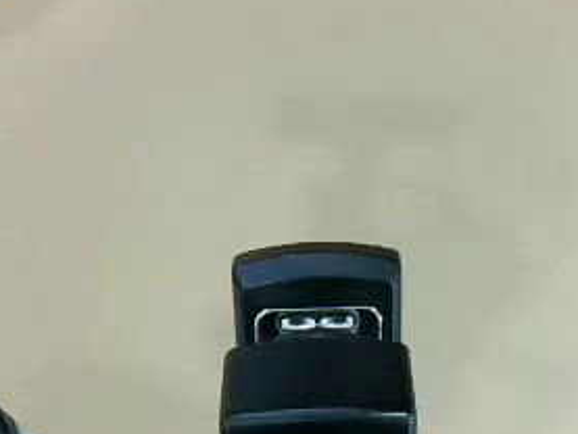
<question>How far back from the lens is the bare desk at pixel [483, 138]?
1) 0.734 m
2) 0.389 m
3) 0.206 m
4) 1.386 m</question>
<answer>2)</answer>
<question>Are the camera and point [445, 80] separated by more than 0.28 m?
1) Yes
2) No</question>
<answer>1)</answer>
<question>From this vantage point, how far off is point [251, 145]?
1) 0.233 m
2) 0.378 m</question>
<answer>2)</answer>
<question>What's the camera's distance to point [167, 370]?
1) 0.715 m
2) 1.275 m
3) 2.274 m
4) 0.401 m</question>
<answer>4)</answer>
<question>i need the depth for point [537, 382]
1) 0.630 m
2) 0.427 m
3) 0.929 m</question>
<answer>2)</answer>
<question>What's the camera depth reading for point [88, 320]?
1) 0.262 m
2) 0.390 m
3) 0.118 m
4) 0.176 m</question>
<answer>2)</answer>
